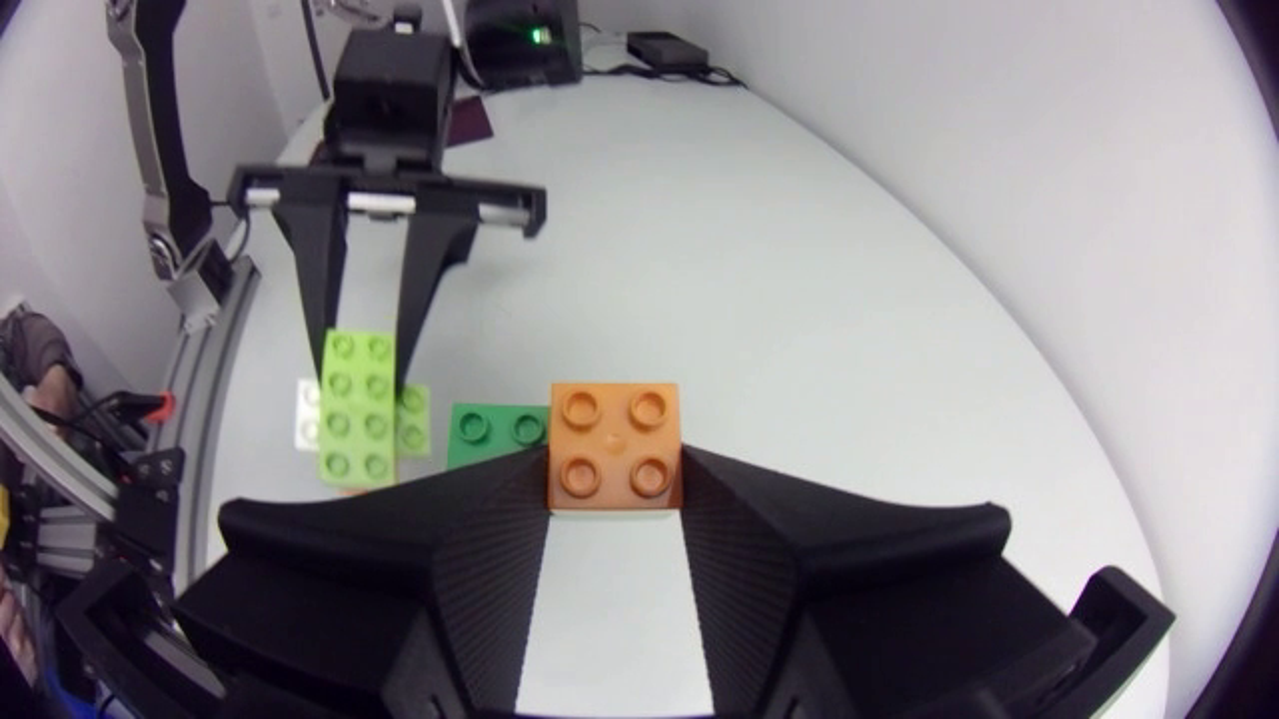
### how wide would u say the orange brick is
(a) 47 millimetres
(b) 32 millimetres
b

